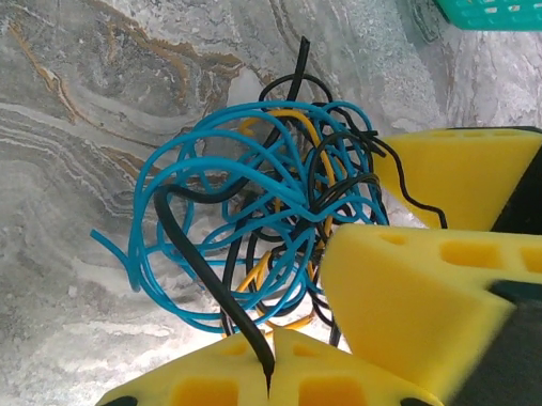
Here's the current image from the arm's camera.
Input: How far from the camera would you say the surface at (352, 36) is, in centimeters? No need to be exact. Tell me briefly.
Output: The camera sees the surface at (352, 36) at a depth of 20 cm.
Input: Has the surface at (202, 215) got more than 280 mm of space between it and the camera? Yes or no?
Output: No
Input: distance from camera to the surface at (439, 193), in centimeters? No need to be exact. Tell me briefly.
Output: The surface at (439, 193) lies at roughly 17 cm from the camera.
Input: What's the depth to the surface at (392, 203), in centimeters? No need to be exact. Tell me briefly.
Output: The range from the camera to the surface at (392, 203) is 23 cm.
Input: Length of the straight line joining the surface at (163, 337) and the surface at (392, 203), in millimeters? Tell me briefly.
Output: distance from the surface at (163, 337) to the surface at (392, 203) is roughly 150 mm
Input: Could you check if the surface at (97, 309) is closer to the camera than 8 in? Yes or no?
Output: Yes
